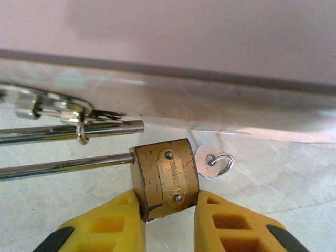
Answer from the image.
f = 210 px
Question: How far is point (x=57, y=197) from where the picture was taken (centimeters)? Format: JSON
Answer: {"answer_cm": 11.4}

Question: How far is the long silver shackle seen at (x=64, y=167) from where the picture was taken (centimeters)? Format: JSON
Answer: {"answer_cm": 7.6}

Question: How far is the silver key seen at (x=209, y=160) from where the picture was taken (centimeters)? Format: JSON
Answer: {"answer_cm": 10.9}

